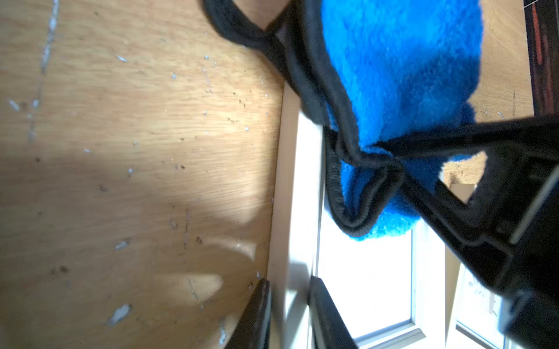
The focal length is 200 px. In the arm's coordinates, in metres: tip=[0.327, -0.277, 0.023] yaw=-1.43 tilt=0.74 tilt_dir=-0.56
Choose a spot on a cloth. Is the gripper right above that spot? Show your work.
Cloth: pixel (392, 75)
Spot straight below the gripper: (283, 285)
Gap right in the image ≈ 0.036 m
Gap up in the image ≈ 0.091 m
Image right, in the arm's axes = (cos(yaw), sin(yaw)) = (cos(-1.43), sin(-1.43)) = (0.140, -0.990)
Image up, in the arm's axes = (-sin(yaw), cos(yaw)) = (0.990, 0.140)
Move = gap right × image right + gap up × image up = 0.036 × (0.140, -0.990) + 0.091 × (0.990, 0.140) = (0.095, -0.023) m
Goal = tip + move = (0.327, -0.277) + (0.095, -0.023) = (0.422, -0.300) m
Length of the move = √(0.095² + (-0.023)²) = 0.098 m
Lined up (within 0.02 m)? 0.098 ≥ 0.02, so no
